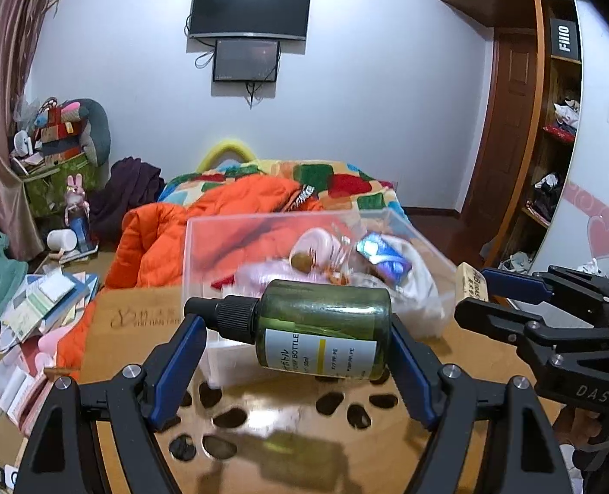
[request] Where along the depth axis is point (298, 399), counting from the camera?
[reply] approximately 0.195 meters
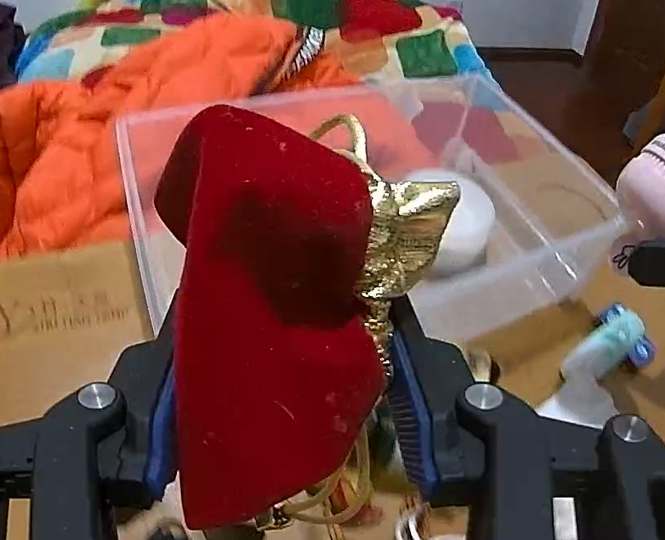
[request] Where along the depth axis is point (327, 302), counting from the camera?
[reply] approximately 0.094 meters
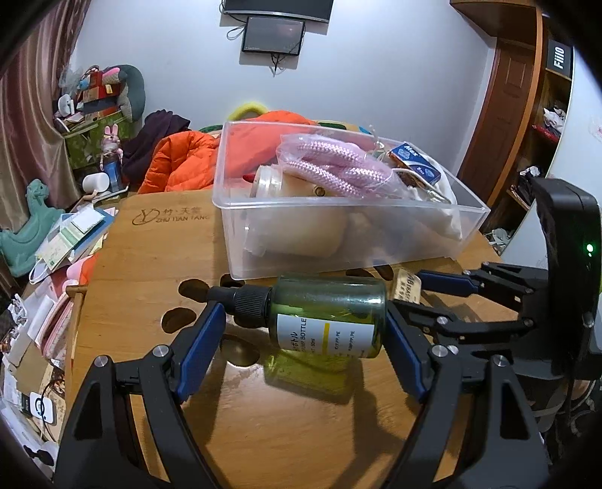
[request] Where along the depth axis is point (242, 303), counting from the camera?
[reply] approximately 0.108 meters
